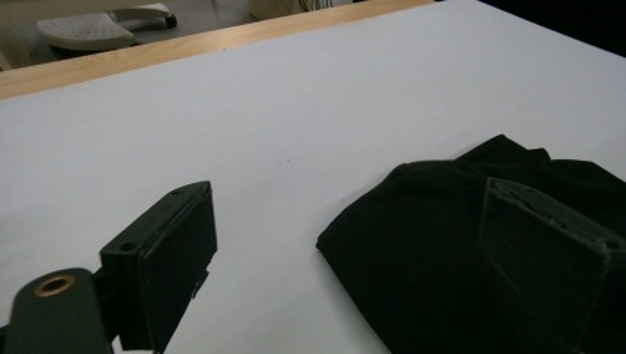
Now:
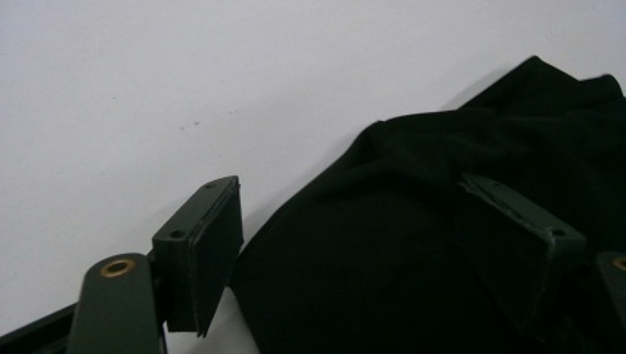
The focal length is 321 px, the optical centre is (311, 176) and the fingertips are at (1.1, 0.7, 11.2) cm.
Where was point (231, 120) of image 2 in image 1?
[309, 159]
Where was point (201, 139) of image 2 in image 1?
[291, 170]
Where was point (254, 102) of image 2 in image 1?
[323, 150]
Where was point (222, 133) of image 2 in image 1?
[304, 167]
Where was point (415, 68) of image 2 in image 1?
[425, 137]
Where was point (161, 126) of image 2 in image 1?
[266, 161]
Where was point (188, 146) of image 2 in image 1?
[284, 173]
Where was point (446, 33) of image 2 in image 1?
[444, 117]
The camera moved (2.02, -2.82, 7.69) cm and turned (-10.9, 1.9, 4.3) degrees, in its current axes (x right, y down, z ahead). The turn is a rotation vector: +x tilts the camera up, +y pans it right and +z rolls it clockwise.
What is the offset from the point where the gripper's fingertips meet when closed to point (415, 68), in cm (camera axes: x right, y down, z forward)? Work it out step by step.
Match in image 1: (425, 137)
Lens distortion: small
Without the rotation = (425, 137) rotated by (10.9, -1.9, -4.3) degrees = (412, 65)
Shift in x = 412 - 415 = -3 px, too small to triangulate
Estimated depth: about 16.1 cm
Right of the camera = (x - centre x) * depth / focal length = (415 - 311) * 16.1 / 321 = 5.2 cm
Down from the camera = (y - centre y) * depth / focal length = (68 - 176) * 16.1 / 321 = -5.4 cm
From the fingertips = (right, down, depth) - fingertips = (5.2, -5.4, 16.1) - (1.1, 0.7, 11.2) = (4.1, -6.1, 4.9) cm
Would the fingertips close on that exact spot? no
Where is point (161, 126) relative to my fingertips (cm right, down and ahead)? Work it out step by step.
Match in image 1: (266, 161)
Lens distortion: small
Without the rotation = (266, 161) rotated by (10.9, -1.9, -4.3) degrees = (250, 102)
Shift in x = 250 - 161 = 89 px
Pixels from centre = 250 - 311 = -61 px
Depth = (focal length * move right - pixels from centre * move ahead) / shift = (321 * 2.02 - (-61) * 7.69) / 89 = (648.42 - (-469.09)) / 89 = 1117.51 / 89 = 12.6 cm
Right of the camera = (x - centre x) * depth / focal length = (161 - 311) * 12.6 / 321 = -5.9 cm
Down from the camera = (y - centre y) * depth / focal length = (126 - 176) * 12.6 / 321 = -2.0 cm
From the fingertips = (right, down, depth) - fingertips = (-5.9, -2.0, 12.6) - (1.1, 0.7, 11.2) = (-7.0, -2.7, 1.4) cm
Would the fingertips close on that exact spot? no
